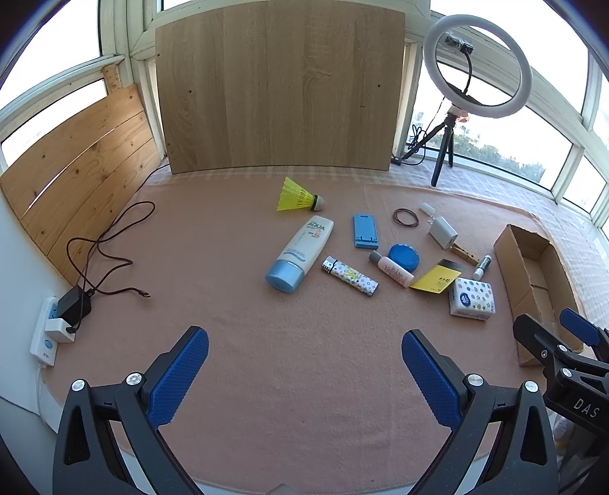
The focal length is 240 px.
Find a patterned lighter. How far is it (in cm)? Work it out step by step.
Location: (337, 269)
Opposite edges: (324, 261), (374, 290)
Apparent size = sqrt((374 - 324)**2 + (290 - 261)**2) = 58 px
True size ~ 8.0 cm
Distance = focal length * true size / apparent size = 240 * 8.0 / 58 = 33.1 cm
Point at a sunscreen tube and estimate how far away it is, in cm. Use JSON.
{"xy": [305, 246], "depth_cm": 32.1}
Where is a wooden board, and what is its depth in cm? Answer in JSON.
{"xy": [276, 81], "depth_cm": 38.2}
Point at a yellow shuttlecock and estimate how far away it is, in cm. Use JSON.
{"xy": [292, 198], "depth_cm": 38.0}
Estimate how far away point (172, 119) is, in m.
0.417
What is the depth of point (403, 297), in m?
0.303
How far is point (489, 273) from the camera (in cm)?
32.8
